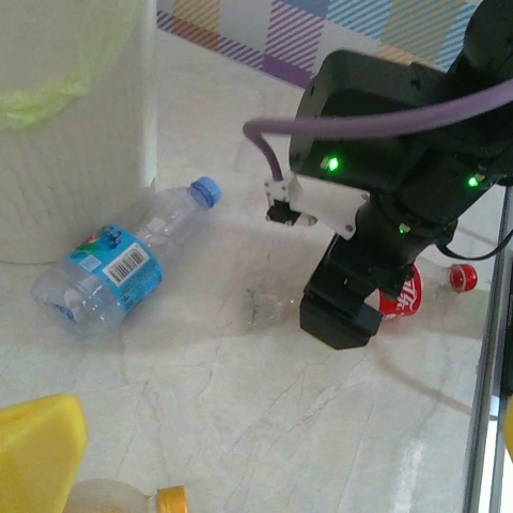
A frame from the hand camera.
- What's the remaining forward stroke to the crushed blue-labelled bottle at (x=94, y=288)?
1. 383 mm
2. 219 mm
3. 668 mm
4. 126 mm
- 2
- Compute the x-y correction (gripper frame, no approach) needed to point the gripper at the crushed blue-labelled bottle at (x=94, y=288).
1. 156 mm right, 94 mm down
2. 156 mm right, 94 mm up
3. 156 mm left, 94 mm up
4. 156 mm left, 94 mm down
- 4
